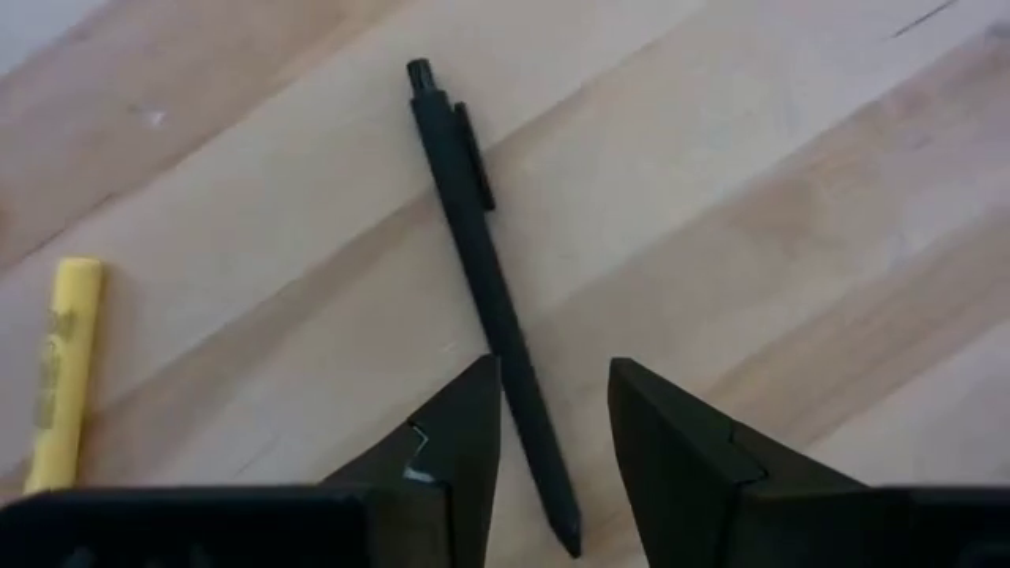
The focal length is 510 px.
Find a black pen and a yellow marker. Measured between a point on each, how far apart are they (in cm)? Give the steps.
Black pen: pixel (491, 284), depth ≈ 14.8 cm
Yellow marker: pixel (67, 371), depth ≈ 15.3 cm
Gap in the image plane ≈ 13.2 cm
Depth gap = 15.3 − 14.8 = 0.5 cm
Distance = √(gap in the image plane² + depth gap²) = √(13.2² + 0.5²) = 13.2 cm
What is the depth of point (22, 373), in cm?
15.5
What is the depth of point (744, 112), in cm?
14.7
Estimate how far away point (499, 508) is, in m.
0.17
